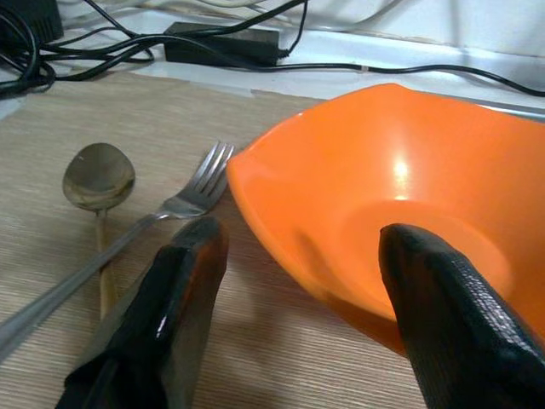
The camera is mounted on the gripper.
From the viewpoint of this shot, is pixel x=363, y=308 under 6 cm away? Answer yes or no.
No.
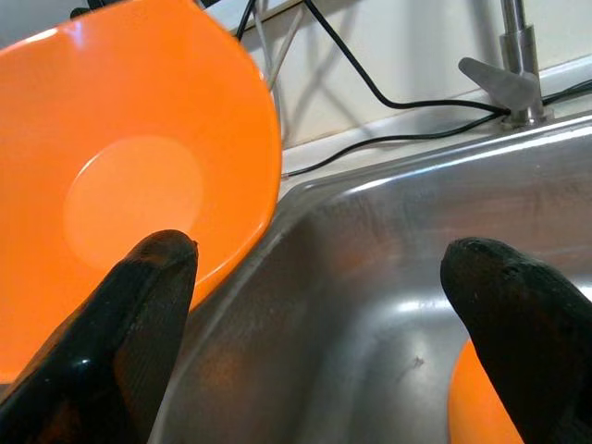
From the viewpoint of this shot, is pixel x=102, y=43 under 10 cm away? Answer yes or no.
No.
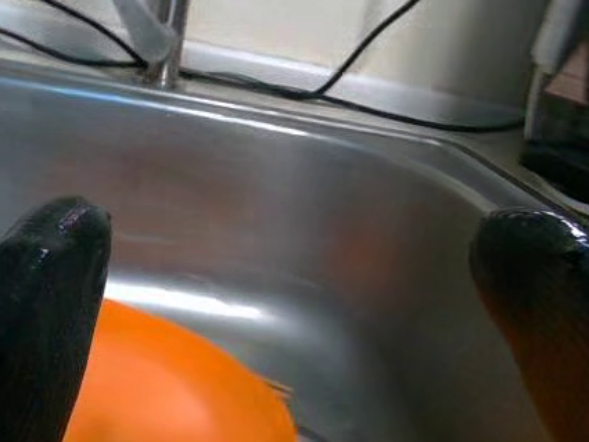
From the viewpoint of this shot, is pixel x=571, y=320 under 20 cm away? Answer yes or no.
Yes.
